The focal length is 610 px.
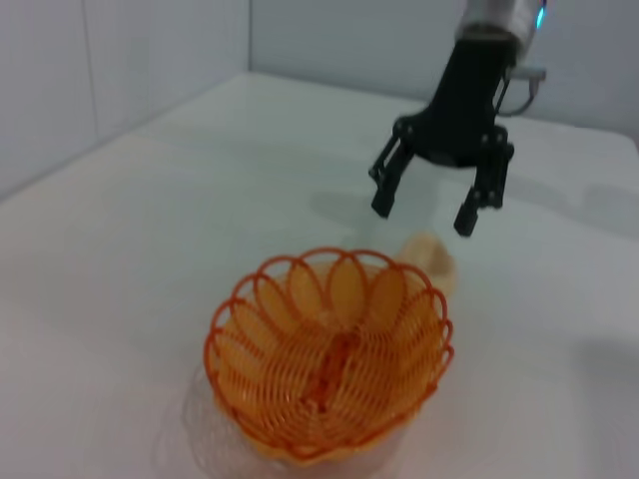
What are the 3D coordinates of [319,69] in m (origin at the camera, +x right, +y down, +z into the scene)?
(0.009, -0.249, 0.876)

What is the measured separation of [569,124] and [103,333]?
69.4 centimetres

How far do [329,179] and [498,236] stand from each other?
0.170 metres

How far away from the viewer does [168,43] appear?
677 millimetres

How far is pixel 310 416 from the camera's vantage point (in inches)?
12.53

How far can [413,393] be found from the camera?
0.308 meters

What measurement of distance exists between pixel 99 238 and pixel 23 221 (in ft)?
0.212

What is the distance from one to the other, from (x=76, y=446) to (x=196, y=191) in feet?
0.946

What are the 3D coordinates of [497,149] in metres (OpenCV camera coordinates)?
(0.121, -0.061, 0.402)

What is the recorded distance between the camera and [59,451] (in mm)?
296

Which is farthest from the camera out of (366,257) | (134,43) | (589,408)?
(134,43)

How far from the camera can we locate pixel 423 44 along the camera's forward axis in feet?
2.688

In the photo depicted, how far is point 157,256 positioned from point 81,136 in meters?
0.197

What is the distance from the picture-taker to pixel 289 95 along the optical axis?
0.821 metres

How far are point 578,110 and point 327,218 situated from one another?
47.3 cm

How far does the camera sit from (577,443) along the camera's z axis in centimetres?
33.1

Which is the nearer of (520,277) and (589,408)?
(589,408)

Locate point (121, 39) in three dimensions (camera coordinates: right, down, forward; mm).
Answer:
(-186, -197, 596)

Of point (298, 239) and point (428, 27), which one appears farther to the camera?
point (428, 27)

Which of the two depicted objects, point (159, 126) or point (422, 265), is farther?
point (159, 126)

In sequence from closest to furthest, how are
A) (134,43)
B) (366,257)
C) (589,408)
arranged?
(589,408) → (366,257) → (134,43)

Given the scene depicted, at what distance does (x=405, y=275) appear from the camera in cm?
38.9

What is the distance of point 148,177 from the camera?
0.563 m
